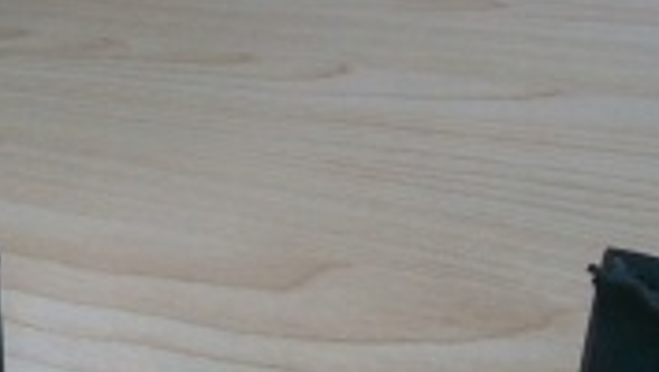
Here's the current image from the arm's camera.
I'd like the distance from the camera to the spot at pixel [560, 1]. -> The depth is 12.7 in.
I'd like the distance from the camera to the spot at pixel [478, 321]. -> The depth is 7.1 in.
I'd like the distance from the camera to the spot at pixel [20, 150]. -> The depth is 8.9 in.
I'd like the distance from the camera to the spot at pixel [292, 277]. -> The depth is 7.4 in.
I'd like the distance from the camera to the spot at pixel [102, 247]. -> The depth is 7.6 in.
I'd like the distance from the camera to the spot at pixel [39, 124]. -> The depth is 9.4 in.
